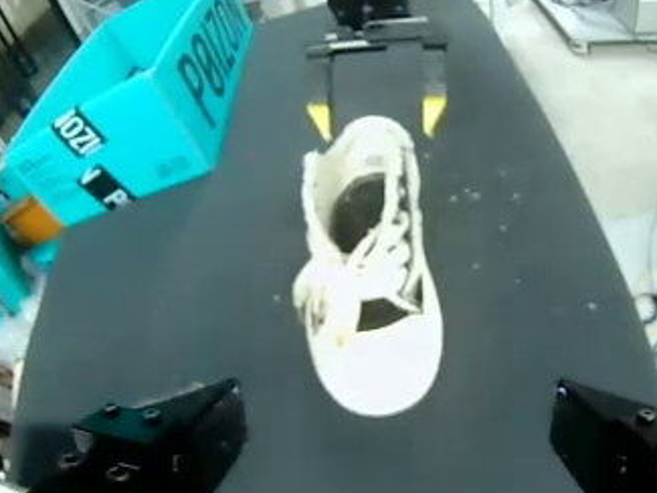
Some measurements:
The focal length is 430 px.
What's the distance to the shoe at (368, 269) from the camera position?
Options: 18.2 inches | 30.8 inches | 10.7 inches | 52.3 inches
10.7 inches
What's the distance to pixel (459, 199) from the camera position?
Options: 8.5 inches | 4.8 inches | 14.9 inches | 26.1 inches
14.9 inches
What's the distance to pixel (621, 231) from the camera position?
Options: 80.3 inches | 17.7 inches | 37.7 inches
37.7 inches
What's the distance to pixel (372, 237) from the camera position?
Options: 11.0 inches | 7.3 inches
11.0 inches
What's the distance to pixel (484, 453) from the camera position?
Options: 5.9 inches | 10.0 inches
10.0 inches
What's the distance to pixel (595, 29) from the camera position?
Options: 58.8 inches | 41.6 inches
58.8 inches
